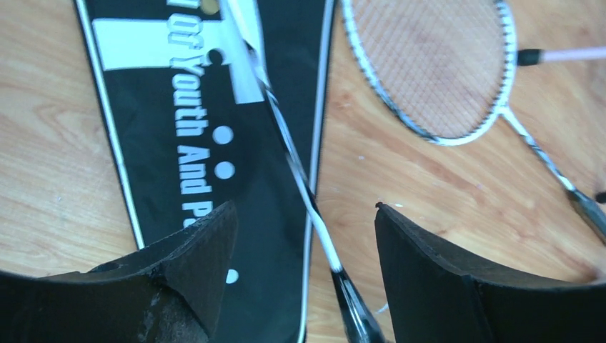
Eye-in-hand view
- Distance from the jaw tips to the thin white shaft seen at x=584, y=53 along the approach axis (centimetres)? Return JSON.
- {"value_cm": 24}
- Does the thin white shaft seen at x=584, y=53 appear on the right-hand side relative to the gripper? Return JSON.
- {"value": true}
